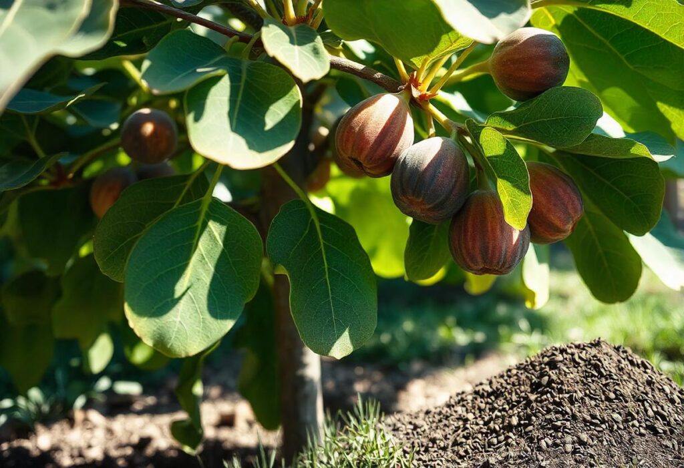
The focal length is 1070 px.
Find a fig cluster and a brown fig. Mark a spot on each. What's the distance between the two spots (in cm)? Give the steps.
Fig cluster: at (449, 165), depth ≈ 64.5 cm
Brown fig: at (431, 180), depth ≈ 63.6 cm
Gap in the image plane ≈ 1.5 cm
Depth gap = 64.5 - 63.6 = 0.9 cm
Straight-line distance = √(gap in the image plane² + depth gap²) = √(1.5² + 0.9²) = 1.7 cm
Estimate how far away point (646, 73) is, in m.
0.745
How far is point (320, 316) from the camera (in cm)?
67.3
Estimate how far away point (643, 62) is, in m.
0.743
